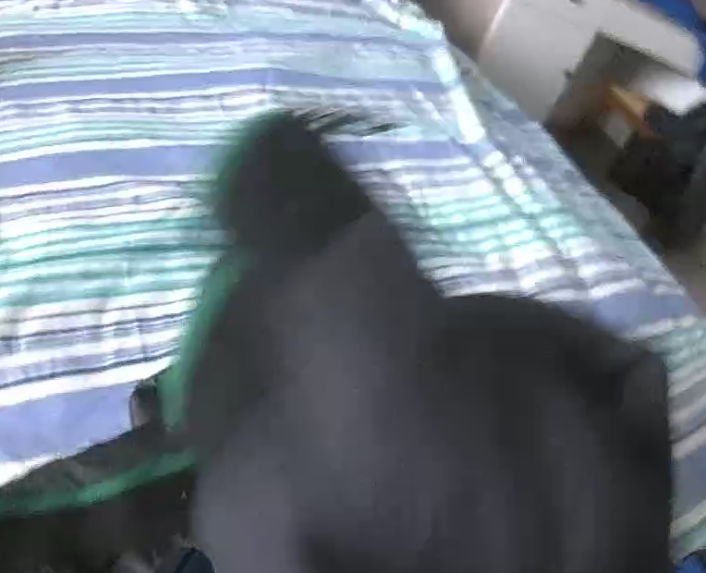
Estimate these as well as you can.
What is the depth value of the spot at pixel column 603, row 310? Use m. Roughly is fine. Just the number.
0.61
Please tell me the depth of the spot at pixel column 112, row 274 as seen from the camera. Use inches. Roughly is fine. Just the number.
18
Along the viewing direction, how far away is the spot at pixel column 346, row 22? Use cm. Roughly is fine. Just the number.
108
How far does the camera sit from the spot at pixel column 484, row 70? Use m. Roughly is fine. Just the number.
1.70
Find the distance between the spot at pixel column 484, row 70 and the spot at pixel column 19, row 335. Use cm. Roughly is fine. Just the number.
163
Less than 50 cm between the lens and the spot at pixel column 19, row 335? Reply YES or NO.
YES
